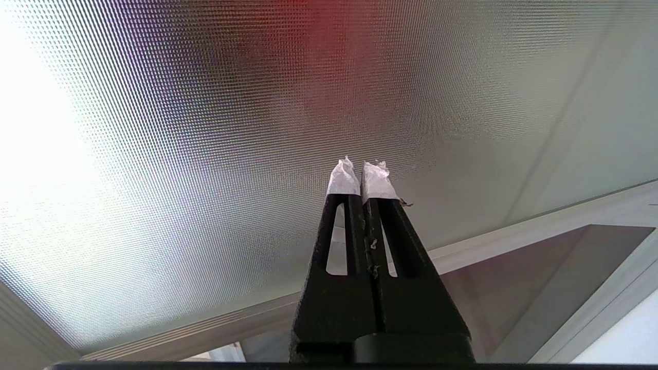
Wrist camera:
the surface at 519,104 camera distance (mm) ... 279
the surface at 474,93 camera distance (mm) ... 266
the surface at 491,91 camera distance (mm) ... 267
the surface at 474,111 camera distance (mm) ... 276
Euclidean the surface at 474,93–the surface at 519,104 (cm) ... 4.7
